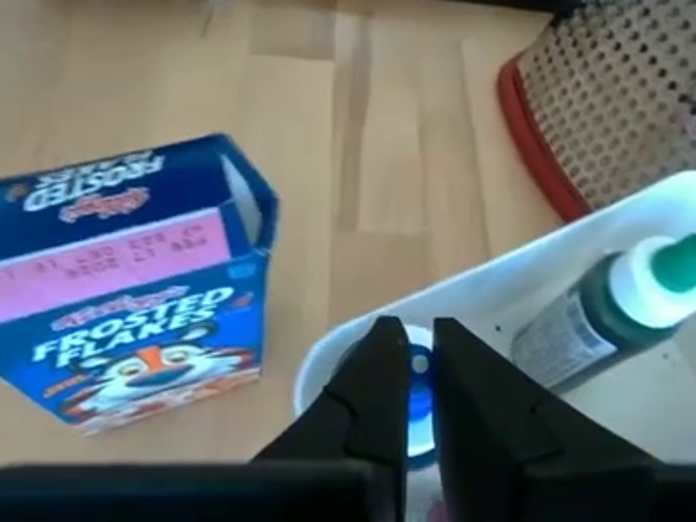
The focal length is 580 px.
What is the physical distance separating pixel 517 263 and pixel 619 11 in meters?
0.14

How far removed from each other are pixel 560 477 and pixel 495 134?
11.43 inches

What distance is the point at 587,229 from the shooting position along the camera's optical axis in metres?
0.21

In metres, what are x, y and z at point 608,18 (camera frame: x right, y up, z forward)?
(0.121, 0.112, 0.261)

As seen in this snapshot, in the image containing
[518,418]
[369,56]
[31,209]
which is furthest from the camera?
[369,56]

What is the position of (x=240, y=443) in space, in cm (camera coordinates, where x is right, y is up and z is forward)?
(-4.4, -7.5, 24.2)

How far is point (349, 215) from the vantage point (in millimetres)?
291

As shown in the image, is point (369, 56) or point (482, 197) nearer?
point (482, 197)

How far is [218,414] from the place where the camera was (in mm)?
245

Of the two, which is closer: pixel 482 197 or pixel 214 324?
pixel 214 324

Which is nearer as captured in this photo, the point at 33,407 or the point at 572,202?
the point at 33,407

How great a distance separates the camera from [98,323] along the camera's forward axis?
0.15 metres

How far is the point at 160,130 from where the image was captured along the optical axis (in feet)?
0.97

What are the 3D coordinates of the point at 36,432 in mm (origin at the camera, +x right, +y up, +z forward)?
(-123, -68, 234)

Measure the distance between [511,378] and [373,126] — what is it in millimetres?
252

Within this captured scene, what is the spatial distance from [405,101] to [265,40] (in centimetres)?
8.7

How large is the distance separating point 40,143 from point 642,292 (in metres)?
0.27

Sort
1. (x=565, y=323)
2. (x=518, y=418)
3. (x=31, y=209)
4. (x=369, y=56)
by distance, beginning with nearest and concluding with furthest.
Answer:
(x=518, y=418), (x=31, y=209), (x=565, y=323), (x=369, y=56)

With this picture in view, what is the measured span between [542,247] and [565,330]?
0.121ft

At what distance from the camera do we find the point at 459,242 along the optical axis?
292mm

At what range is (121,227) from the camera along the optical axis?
0.14 meters

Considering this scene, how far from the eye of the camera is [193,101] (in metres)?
0.31

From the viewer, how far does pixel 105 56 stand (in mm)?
311
